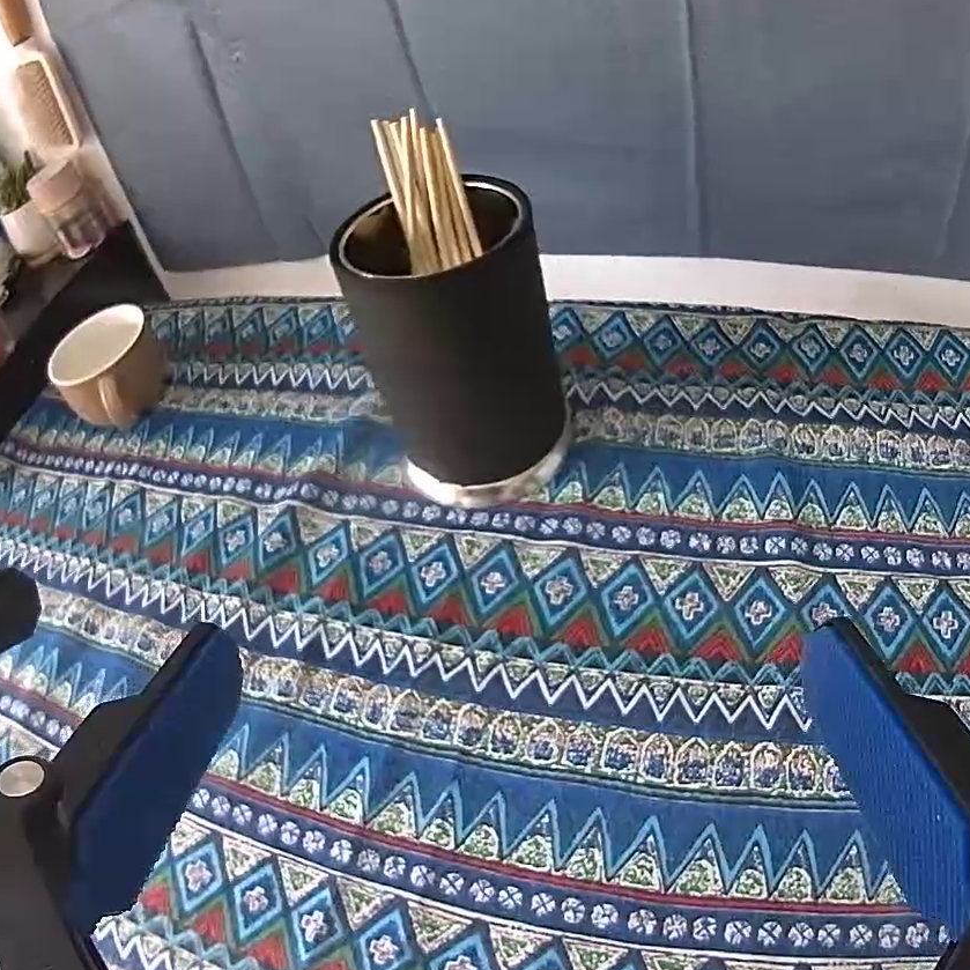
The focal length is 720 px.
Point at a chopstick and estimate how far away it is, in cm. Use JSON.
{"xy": [428, 191], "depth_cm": 38.1}
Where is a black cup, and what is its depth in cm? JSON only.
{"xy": [453, 347], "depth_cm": 35.1}
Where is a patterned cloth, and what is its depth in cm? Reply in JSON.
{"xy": [517, 848], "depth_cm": 28.7}
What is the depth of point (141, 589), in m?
0.423
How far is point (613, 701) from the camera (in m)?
0.328
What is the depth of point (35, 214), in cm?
61.8
